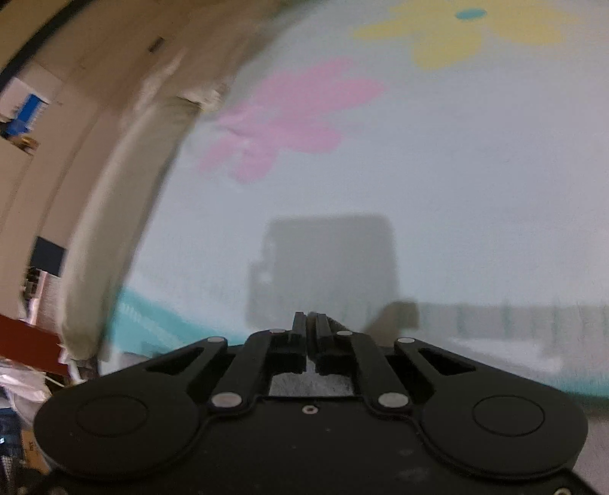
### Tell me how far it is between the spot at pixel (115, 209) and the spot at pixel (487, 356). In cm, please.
58 centimeters

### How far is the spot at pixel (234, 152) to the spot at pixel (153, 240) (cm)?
19 centimeters

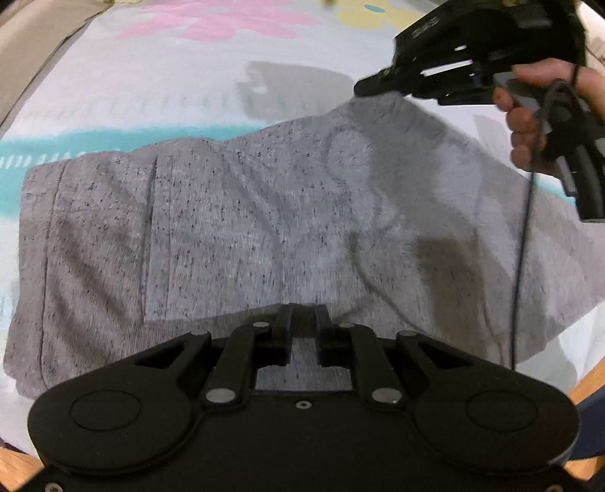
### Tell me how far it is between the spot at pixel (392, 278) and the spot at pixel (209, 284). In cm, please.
12 centimeters

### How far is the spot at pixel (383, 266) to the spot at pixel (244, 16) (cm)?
39 centimeters

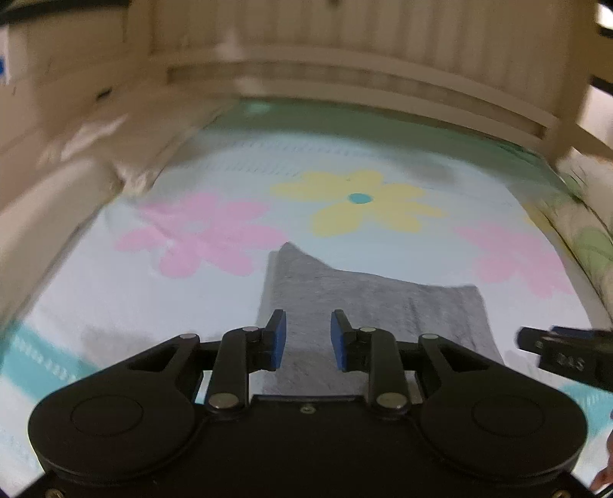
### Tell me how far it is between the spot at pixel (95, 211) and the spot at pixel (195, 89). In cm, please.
72 centimeters

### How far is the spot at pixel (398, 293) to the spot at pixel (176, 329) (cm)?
31 centimeters

